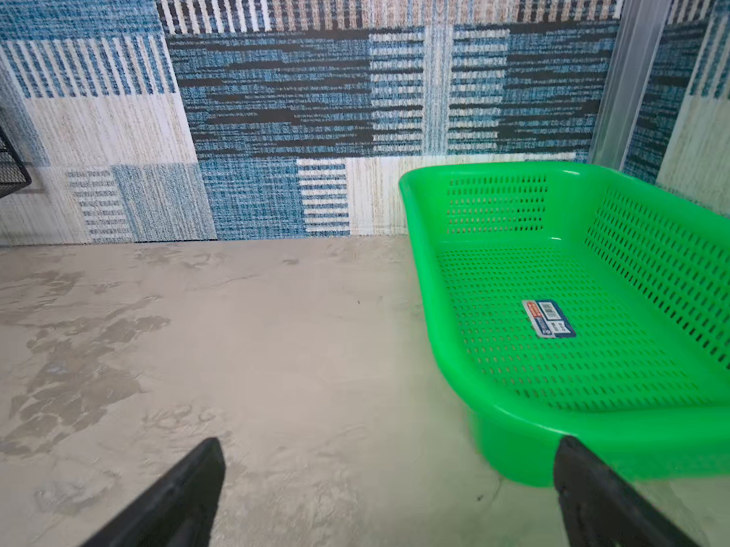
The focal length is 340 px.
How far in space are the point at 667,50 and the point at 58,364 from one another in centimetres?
66.7

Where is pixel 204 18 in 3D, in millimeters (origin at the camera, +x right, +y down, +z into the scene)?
(-193, -289, 421)

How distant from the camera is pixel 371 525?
7.58 inches

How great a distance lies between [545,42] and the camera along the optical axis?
1.305 feet

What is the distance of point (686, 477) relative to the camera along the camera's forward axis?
0.195 meters

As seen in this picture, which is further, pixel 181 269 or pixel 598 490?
pixel 181 269

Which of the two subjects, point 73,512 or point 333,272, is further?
point 333,272

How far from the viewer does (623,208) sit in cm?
34.9

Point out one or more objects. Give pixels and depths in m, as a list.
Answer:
- sticker [549, 318]: 0.317 m

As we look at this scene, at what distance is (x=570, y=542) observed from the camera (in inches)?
3.28

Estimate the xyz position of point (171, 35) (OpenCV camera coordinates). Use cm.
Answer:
(-23.6, -27.6, 43.2)

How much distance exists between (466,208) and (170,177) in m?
0.427

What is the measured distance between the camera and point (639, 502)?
66mm

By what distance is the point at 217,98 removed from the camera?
46.1 centimetres

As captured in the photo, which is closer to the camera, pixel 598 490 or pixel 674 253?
pixel 598 490

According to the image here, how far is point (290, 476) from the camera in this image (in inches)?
8.64

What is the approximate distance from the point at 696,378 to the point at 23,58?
793mm

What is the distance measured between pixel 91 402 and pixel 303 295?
7.62 inches
